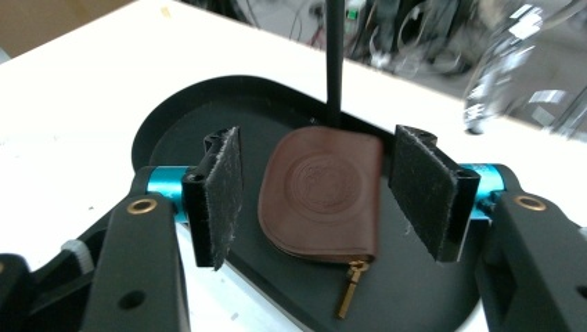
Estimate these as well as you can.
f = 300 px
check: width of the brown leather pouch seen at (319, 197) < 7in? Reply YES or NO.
YES
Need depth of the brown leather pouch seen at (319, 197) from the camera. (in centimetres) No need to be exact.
21cm, roughly.
